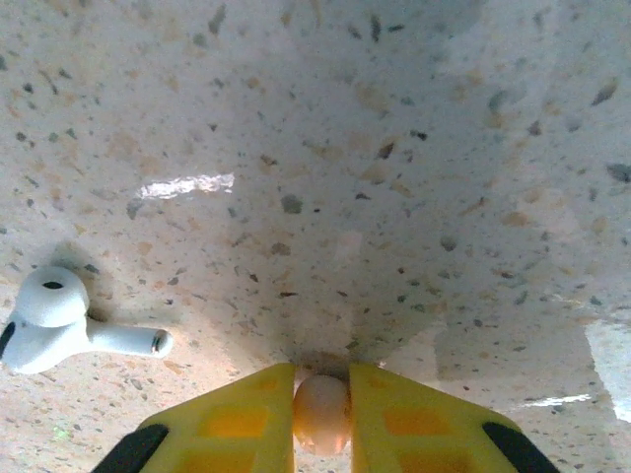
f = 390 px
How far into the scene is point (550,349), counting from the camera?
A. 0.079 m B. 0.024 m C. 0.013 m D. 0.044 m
A
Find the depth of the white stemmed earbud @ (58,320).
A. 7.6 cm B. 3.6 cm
A
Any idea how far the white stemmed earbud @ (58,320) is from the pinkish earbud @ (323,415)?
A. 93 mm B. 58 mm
B
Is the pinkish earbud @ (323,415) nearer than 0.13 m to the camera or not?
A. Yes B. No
A
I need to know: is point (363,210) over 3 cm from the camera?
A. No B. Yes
B
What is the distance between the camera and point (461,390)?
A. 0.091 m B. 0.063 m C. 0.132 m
A
